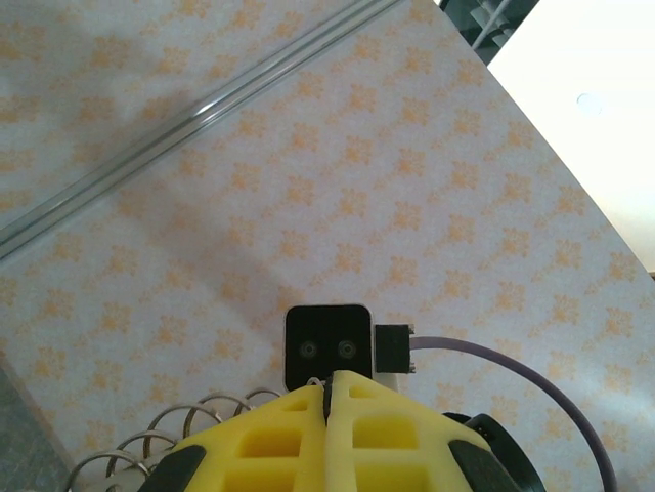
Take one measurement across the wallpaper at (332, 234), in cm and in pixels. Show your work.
Physical span ~ 94.9 cm
Endpoints: (73, 220), (630, 251)
Apparent span = sqrt((630 - 73)**2 + (251 - 220)**2) = 558 px
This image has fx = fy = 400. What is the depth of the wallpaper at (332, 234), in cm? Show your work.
Distance from the camera = focal length * physical span / apparent span = 400 * 94.9 / 558 = 68.0 cm
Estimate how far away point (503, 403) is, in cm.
66.5
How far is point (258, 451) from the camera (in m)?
0.072
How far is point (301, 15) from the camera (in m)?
0.630
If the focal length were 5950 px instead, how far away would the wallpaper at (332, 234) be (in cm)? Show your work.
Distance from the camera = focal length * physical span / apparent span = 5950 * 94.9 / 558 = 1011.9 cm
